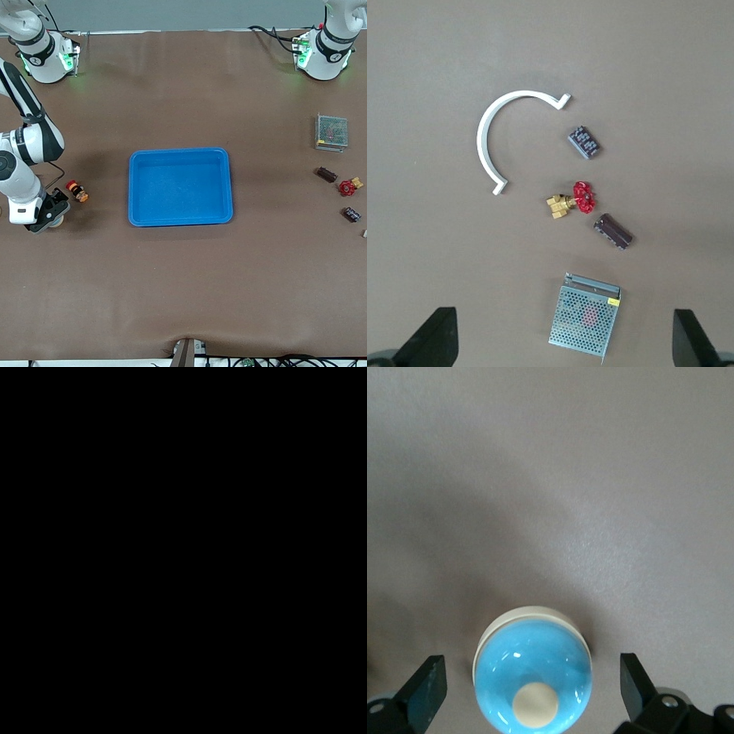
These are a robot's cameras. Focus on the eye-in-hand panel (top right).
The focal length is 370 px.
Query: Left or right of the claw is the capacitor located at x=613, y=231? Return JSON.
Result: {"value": "right"}
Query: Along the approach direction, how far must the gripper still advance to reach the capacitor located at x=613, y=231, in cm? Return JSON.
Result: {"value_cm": 42.4}
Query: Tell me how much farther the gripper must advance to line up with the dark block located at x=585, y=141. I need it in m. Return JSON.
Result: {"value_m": 0.413}
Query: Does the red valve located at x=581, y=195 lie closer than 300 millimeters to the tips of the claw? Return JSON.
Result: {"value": false}
